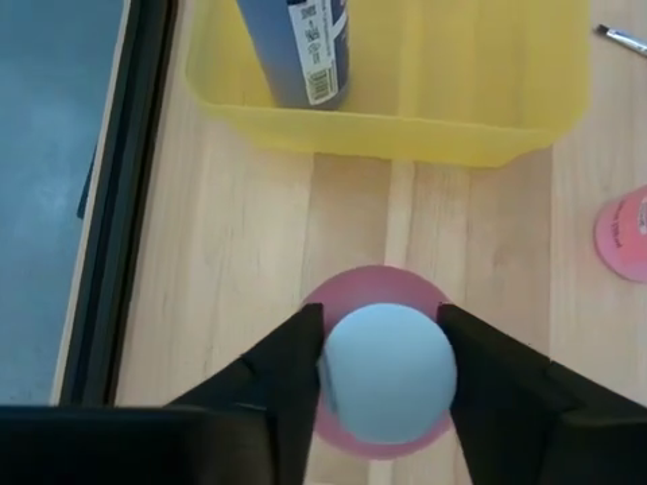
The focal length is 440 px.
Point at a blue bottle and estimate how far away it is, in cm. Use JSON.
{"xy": [297, 27], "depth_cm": 18.0}
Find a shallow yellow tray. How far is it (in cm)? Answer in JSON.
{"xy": [467, 96], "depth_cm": 26.5}
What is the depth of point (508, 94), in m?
0.26
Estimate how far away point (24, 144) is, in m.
1.21
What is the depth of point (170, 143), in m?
0.27
